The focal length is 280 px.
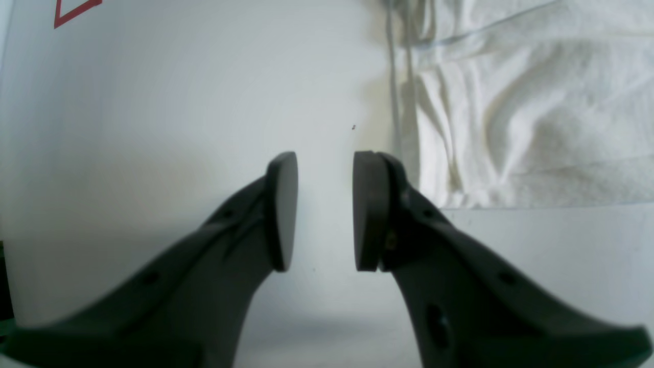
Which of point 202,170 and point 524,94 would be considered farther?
point 202,170

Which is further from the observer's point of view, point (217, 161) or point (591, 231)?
point (217, 161)

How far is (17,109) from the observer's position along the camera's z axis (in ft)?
1.067

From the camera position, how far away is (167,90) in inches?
9.37

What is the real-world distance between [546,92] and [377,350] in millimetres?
179

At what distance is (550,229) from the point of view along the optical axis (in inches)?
5.72

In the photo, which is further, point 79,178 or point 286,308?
point 79,178

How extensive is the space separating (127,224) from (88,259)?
0.071 m

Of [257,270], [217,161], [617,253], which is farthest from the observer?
[217,161]

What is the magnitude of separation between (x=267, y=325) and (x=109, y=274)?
0.180 m

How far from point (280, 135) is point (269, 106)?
2.4 centimetres

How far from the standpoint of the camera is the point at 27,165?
31.5 centimetres

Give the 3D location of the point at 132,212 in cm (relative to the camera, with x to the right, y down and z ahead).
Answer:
(-18.3, 2.3, 25.3)

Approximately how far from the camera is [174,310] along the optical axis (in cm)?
5.6

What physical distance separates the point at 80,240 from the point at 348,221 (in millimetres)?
288

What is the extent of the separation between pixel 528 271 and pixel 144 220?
29.1 centimetres

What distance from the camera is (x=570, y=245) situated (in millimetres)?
142

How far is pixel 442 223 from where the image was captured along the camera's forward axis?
0.259 feet

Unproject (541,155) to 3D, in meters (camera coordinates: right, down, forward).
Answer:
(0.112, -0.017, 0.147)

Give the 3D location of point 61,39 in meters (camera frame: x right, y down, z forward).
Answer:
(-0.294, -0.160, 0.294)

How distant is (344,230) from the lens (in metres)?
0.183

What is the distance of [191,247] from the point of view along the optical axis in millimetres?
68

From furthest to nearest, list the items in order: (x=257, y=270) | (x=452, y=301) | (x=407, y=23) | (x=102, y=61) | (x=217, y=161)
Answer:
(x=102, y=61) → (x=217, y=161) → (x=407, y=23) → (x=257, y=270) → (x=452, y=301)
